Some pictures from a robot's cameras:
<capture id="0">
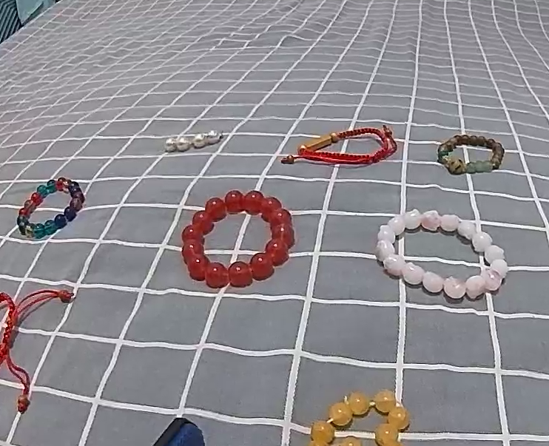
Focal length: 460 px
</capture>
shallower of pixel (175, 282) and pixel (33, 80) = pixel (175, 282)
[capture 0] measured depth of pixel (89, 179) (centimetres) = 36.6
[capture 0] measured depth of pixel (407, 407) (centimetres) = 18.2
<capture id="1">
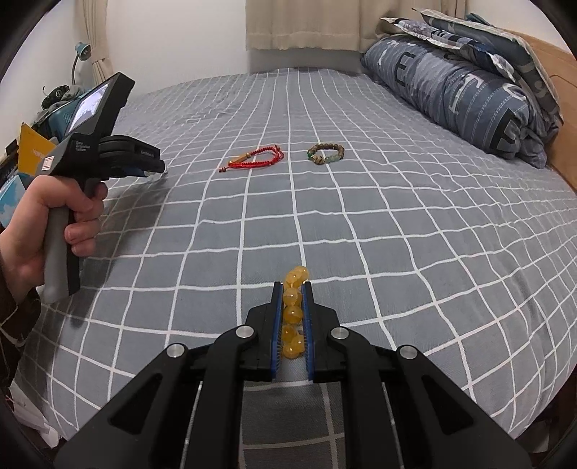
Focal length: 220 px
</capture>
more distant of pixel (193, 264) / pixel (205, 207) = pixel (205, 207)
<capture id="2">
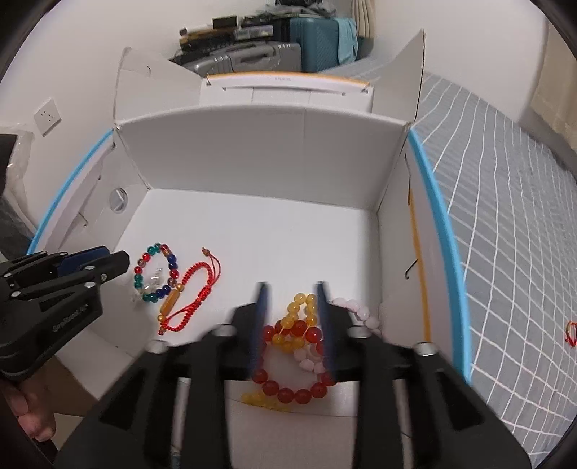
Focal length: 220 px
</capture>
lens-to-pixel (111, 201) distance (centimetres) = 20.8
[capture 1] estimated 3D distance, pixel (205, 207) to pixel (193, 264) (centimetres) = 7.5
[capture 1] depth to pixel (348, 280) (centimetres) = 15.9
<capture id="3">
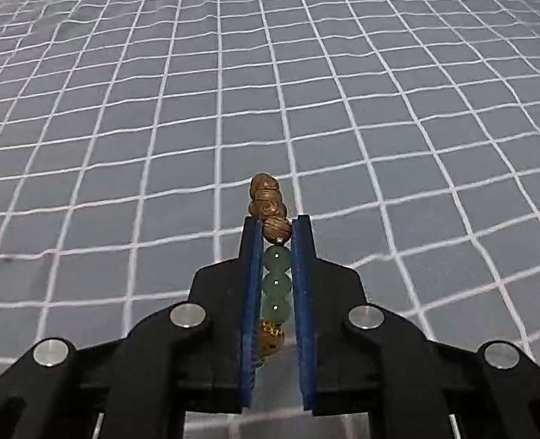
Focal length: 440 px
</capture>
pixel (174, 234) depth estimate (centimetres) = 25.3
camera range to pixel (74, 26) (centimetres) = 44.4
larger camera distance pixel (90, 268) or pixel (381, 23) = pixel (381, 23)
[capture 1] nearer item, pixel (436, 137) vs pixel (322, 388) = pixel (322, 388)
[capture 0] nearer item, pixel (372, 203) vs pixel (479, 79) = pixel (372, 203)
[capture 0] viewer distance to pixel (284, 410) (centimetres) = 18.6
